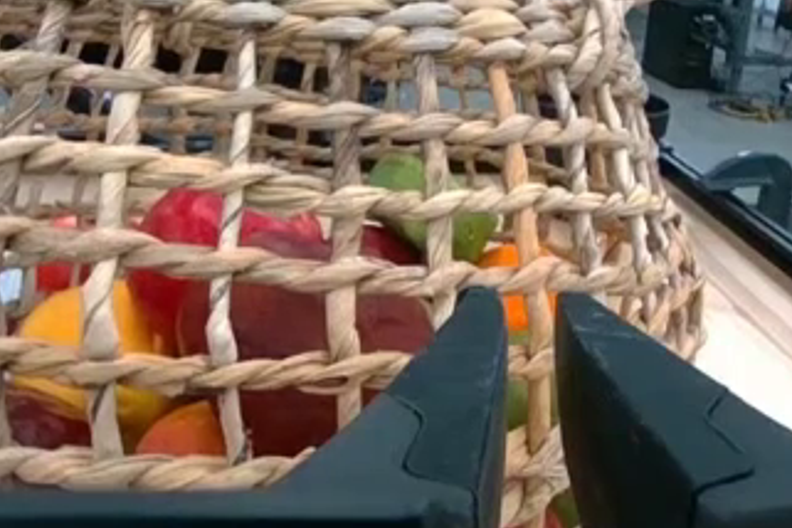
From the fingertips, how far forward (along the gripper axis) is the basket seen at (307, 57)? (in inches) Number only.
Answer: 4.0
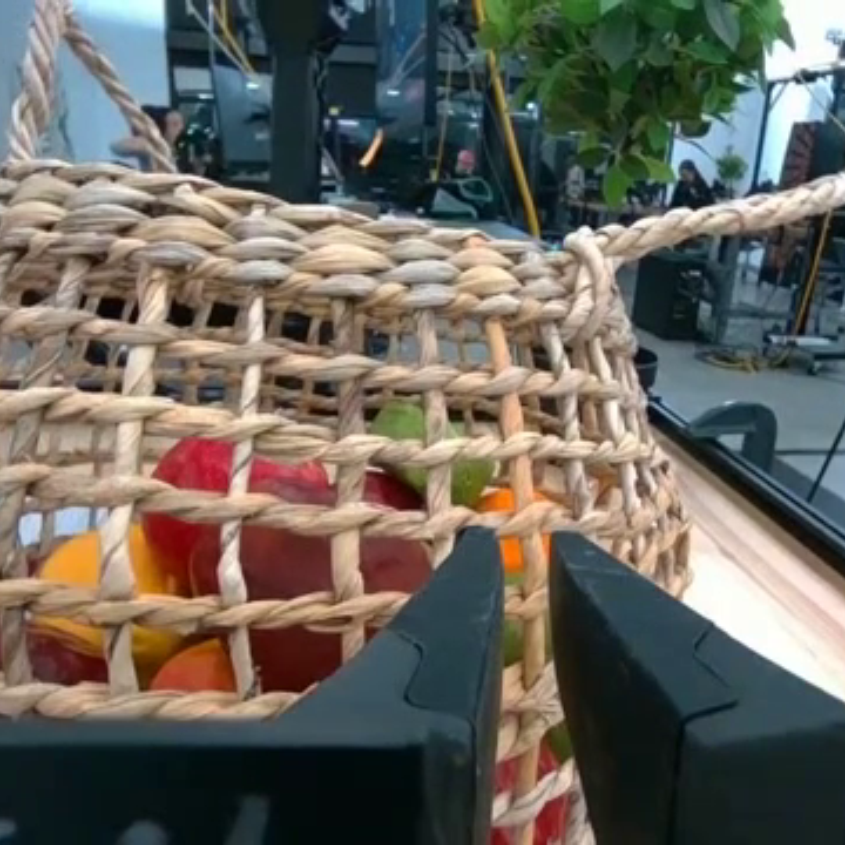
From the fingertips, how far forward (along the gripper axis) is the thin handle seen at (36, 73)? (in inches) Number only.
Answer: 9.0
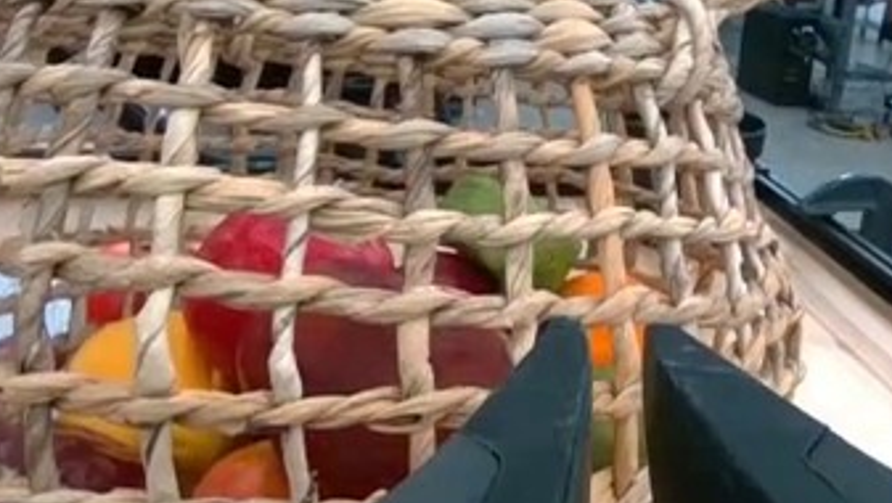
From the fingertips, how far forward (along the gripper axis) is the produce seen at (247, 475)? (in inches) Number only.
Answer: 1.9
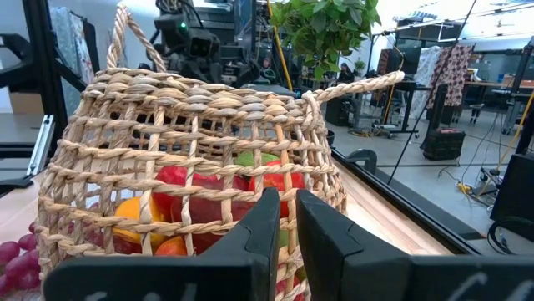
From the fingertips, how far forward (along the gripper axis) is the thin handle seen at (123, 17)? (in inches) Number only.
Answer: 9.5
